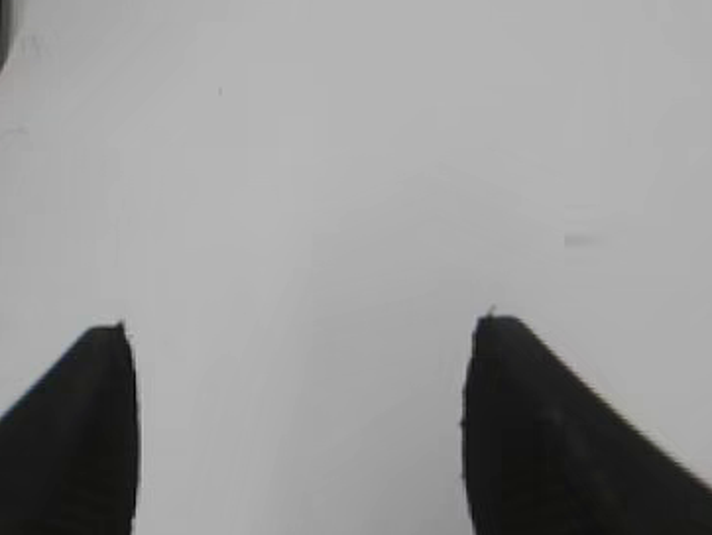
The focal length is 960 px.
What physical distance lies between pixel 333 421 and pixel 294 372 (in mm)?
24

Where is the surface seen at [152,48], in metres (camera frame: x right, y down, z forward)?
(-0.098, -0.106, 0.456)

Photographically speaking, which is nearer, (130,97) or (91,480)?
(91,480)

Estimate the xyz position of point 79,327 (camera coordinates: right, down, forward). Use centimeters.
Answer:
(-10.9, 2.3, 37.8)

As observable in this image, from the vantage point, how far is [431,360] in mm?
380

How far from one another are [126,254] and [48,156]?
65mm

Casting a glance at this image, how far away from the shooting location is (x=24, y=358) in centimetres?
37.0

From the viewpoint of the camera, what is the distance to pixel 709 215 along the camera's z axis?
424 mm

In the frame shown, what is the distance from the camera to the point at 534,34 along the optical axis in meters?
0.47

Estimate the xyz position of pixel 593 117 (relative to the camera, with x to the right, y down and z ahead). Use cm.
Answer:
(11.0, -7.0, 45.0)

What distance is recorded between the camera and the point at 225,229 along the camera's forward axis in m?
0.41

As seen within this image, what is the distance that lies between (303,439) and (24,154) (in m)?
0.18

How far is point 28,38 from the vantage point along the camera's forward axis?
45.4 cm

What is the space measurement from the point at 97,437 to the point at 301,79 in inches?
14.52

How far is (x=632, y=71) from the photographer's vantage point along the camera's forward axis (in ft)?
1.53

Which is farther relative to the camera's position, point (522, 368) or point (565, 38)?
point (565, 38)

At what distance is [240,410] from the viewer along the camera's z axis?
0.36m

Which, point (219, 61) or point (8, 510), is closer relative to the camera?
point (8, 510)

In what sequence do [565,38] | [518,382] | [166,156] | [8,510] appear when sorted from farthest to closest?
[565,38], [166,156], [518,382], [8,510]

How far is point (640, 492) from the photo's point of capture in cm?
8.4

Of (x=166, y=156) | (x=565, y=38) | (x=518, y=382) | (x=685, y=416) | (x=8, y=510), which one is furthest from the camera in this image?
(x=565, y=38)

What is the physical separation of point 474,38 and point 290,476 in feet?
0.78

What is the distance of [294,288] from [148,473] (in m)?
0.09
